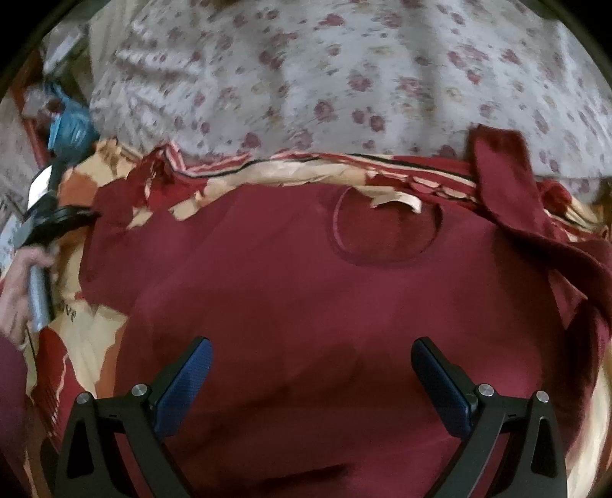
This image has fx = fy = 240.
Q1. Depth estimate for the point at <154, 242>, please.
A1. 20.6cm from the camera.

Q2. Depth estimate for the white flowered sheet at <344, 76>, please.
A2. 21.2cm from the camera.

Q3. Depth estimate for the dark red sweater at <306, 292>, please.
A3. 16.2cm from the camera.

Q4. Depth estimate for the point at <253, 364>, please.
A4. 13.0cm from the camera.

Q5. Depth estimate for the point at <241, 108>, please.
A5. 26.9cm from the camera.

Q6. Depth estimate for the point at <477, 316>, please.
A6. 12.8cm from the camera.

